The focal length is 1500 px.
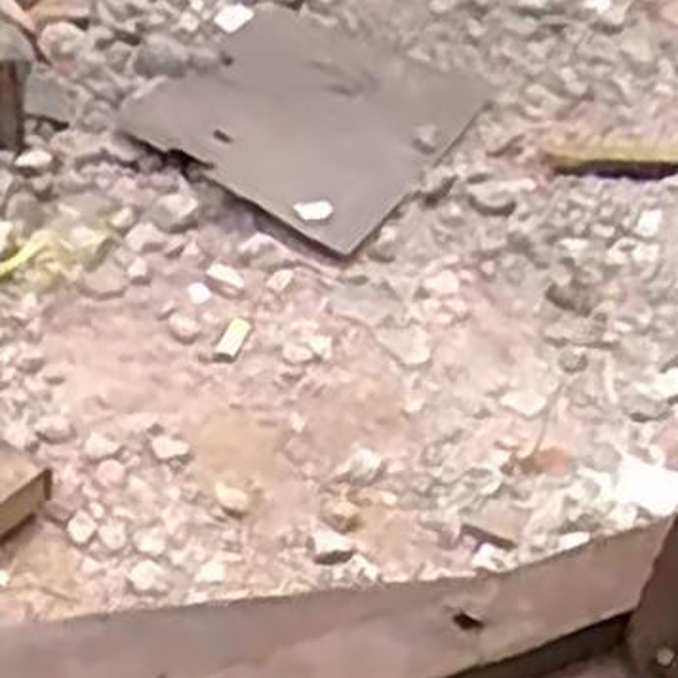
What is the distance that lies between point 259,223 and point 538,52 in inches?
11.01

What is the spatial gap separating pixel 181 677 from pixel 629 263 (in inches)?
18.44

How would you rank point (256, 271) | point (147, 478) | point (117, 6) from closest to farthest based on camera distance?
point (147, 478), point (256, 271), point (117, 6)

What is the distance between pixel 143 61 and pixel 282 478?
35.0 cm

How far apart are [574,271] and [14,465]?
0.346 meters

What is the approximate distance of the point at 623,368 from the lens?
78.2 cm

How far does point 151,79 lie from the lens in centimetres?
89.6

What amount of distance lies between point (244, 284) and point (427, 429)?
0.439 feet

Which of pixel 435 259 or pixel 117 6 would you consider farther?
pixel 117 6

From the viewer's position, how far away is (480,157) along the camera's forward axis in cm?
90.5

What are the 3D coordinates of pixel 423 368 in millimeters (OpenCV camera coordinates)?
(42, 14, 750)

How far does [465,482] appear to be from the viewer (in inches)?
26.87

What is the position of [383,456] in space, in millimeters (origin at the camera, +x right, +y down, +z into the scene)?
(20, 54, 695)

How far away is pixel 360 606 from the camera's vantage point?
1.574ft

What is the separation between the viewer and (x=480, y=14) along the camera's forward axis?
1028mm

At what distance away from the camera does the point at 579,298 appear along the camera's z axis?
821 millimetres

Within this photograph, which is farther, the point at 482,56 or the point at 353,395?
the point at 482,56

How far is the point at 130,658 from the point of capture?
0.455 meters

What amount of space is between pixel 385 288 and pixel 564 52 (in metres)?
0.271

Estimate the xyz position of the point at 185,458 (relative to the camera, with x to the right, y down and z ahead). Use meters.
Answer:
(-0.069, 0.054, 0.675)

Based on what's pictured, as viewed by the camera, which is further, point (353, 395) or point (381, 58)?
point (381, 58)

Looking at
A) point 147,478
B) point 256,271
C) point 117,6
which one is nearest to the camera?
point 147,478

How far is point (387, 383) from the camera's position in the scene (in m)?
0.740
